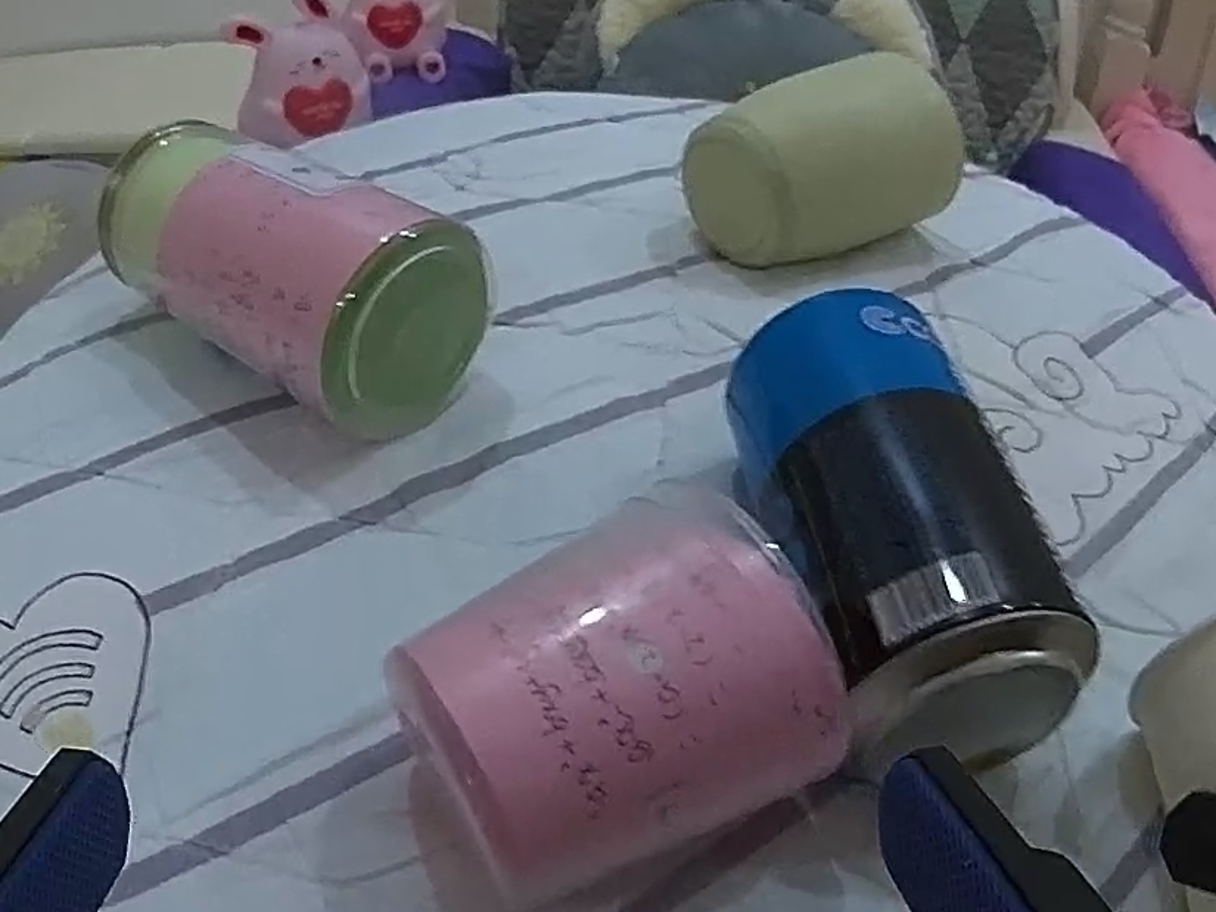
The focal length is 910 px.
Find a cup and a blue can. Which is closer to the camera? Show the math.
Cup: at (644, 685), depth ≈ 14.3 cm
Blue can: at (873, 466), depth ≈ 17.8 cm
Compare the depths: 14.3 < 17.8
Answer: cup
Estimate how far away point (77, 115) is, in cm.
112.4
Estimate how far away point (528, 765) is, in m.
0.14
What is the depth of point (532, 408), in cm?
27.1
